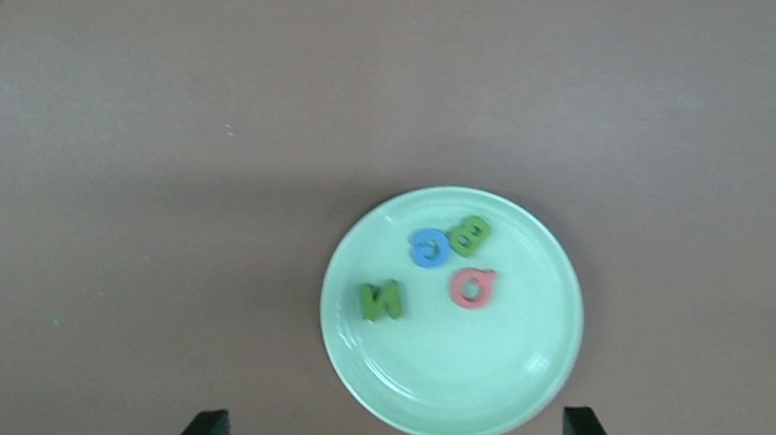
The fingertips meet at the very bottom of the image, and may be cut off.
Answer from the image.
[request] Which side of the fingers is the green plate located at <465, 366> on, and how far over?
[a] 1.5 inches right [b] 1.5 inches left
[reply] a
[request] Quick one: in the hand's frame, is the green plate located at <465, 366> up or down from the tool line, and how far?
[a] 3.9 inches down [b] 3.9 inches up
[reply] a
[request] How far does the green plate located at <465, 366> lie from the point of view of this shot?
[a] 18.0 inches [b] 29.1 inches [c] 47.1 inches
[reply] a
